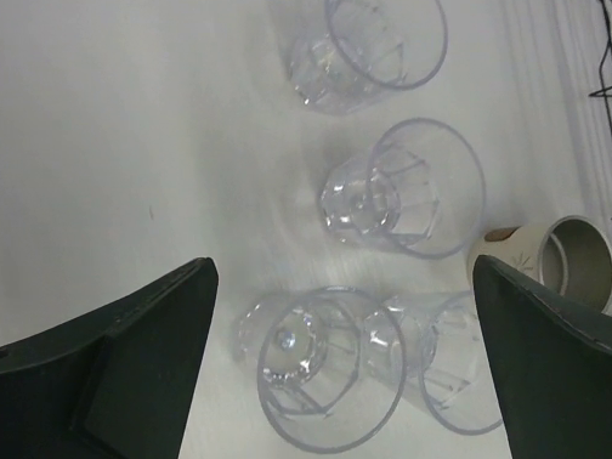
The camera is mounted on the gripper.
estimated depth of pixel column 366, row 136: 14.1 inches
estimated depth of pixel column 272, row 289: 12.8 inches
estimated depth of pixel column 32, row 111: 11.1 inches
estimated depth of pixel column 256, row 309: 12.7 inches
estimated depth of pixel column 213, row 185: 12.4 inches
estimated depth of pixel column 24, row 132: 11.0 inches
estimated depth of pixel column 605, row 395: 2.8 inches
estimated 3D distance, pixel column 256, row 309 to pixel column 213, row 185: 3.4 inches
